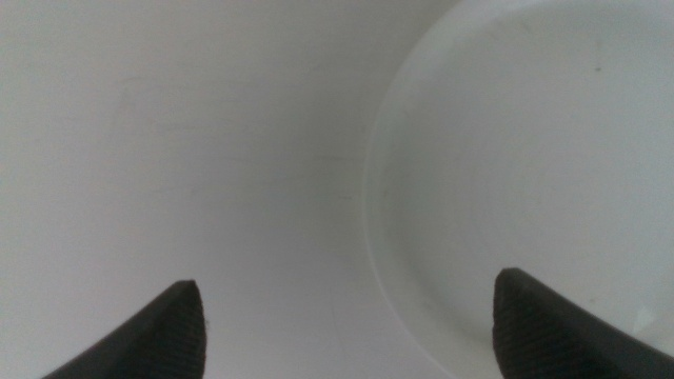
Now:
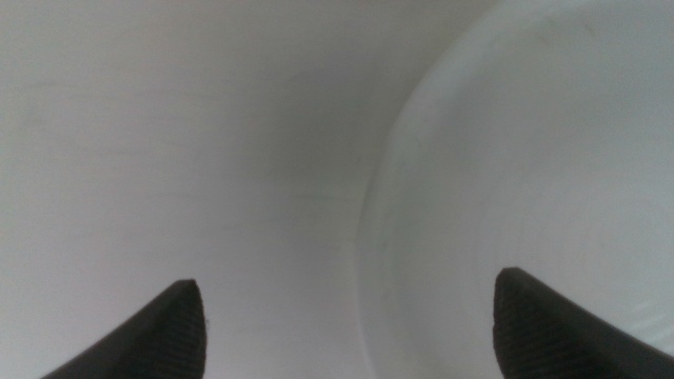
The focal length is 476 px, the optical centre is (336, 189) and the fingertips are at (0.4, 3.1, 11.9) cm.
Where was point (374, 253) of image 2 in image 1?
[377, 199]
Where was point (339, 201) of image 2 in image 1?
[350, 161]
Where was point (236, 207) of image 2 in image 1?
[273, 168]
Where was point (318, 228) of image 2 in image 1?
[334, 183]
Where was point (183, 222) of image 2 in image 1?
[234, 180]
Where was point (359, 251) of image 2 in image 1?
[366, 199]
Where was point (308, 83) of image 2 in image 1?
[325, 73]
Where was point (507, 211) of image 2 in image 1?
[475, 166]
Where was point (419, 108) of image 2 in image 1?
[404, 87]
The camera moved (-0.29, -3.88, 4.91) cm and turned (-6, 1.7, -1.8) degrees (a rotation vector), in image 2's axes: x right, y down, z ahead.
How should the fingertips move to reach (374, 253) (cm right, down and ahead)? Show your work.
Match in image 1: (377, 199)
Lens distortion: small
Corrected for the turn = (377, 199) rotated by (6, -1.7, 1.8) degrees = (363, 150)
Parallax in y = 150 - 253 = -103 px
Pixels from centre = 150 - 189 = -39 px
Depth = (focal length × move down - pixels from centre × move ahead) / parallax = (476 × (-3.88) - (-39) × 4.91) / (-103) = (-1846.88 - (-191.49)) / (-103) = -1655.39 / (-103) = 16.1 cm
Right of the camera = (x - centre x) × depth / focal length = (374 - 336) × 16.1 / 476 = 1.3 cm
Down from the camera = (y - centre y) × depth / focal length = (253 - 189) × 16.1 / 476 = 2.2 cm
Offset = (right, down, depth) - fingertips = (1.3, 2.2, 16.1) - (0.4, 3.1, 11.9) = (0.9, -0.9, 4.2) cm
Between the fingers? no
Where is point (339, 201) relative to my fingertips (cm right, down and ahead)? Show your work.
Match in image 1: (350, 161)
Lens distortion: small
Corrected for the turn = (350, 161) rotated by (6, -1.7, 1.8) degrees = (338, 111)
Parallax in y = 111 - 201 = -90 px
Pixels from centre = 111 - 189 = -78 px
Depth = (focal length × move down - pixels from centre × move ahead) / parallax = (476 × (-3.88) - (-78) × 4.91) / (-90) = (-1846.88 - (-382.98)) / (-90) = -1463.9 / (-90) = 16.3 cm
Right of the camera = (x - centre x) × depth / focal length = (339 - 336) × 16.3 / 476 = 0.1 cm
Down from the camera = (y - centre y) × depth / focal length = (201 - 189) × 16.3 / 476 = 0.4 cm
Offset = (right, down, depth) - fingertips = (0.1, 0.4, 16.3) - (0.4, 3.1, 11.9) = (-0.3, -2.7, 4.4) cm
Between the fingers? no
